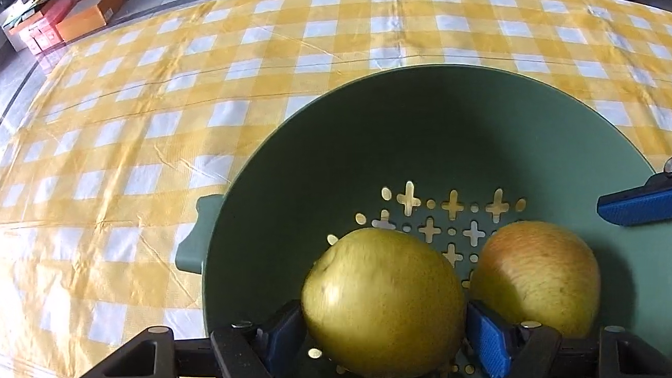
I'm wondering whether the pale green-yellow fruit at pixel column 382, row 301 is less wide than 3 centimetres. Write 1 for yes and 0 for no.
0
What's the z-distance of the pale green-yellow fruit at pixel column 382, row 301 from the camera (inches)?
I'd estimate 4.7 inches.
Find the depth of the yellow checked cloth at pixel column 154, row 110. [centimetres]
It's 28.6 centimetres away.
